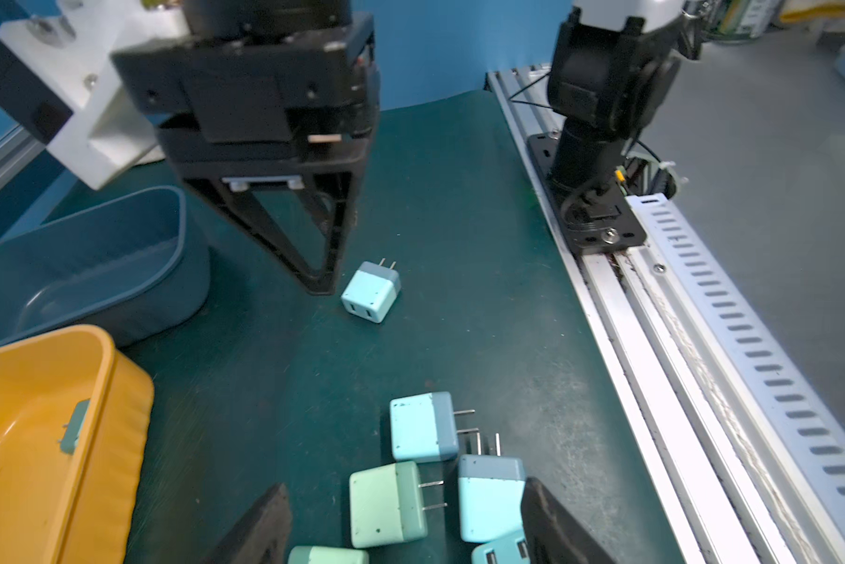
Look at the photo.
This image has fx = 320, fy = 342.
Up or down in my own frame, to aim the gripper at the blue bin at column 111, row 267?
Down
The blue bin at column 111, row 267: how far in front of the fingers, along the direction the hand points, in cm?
Approximately 28.4 centimeters
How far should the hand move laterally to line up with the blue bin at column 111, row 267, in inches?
13.6 inches left
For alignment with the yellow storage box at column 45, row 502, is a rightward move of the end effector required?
No
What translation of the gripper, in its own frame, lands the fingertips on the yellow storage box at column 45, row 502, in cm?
27.1 centimeters left, 14.5 centimeters down, 8.4 centimeters forward
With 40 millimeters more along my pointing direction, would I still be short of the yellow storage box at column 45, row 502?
Yes
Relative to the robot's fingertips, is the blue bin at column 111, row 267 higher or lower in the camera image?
Higher
